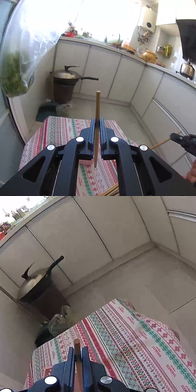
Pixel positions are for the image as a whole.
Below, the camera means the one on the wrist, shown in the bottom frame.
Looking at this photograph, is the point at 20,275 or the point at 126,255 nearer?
the point at 20,275

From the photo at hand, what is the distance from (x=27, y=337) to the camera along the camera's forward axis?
930 millimetres

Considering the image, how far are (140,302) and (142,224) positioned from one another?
697 millimetres

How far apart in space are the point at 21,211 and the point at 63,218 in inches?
30.83

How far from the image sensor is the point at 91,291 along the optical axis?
1230 millimetres

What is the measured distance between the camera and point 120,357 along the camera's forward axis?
0.39 meters

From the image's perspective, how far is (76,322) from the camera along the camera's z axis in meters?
1.03

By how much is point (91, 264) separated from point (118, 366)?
0.97 meters

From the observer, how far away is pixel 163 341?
367 millimetres

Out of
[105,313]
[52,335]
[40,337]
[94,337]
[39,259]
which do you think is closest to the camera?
[94,337]

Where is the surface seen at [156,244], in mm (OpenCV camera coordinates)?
(526, -454, 1171)

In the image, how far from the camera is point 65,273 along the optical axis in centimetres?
120.7

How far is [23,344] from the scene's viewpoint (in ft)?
2.79

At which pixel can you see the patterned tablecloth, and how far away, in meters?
[140, 349], 0.387 meters

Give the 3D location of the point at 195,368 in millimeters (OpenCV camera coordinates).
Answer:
(256, 169, 271)

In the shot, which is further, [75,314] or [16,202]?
[16,202]

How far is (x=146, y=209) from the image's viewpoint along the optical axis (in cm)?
91.8

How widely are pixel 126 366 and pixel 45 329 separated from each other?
0.78m
